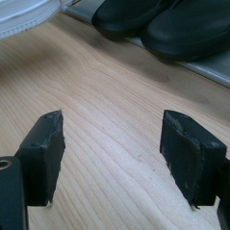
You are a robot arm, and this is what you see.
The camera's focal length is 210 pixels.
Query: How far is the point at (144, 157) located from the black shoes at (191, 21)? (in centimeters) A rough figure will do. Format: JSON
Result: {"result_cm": 17}
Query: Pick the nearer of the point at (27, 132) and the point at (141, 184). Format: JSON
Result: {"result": "point at (141, 184)"}
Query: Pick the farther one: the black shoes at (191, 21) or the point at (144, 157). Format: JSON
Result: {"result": "black shoes at (191, 21)"}
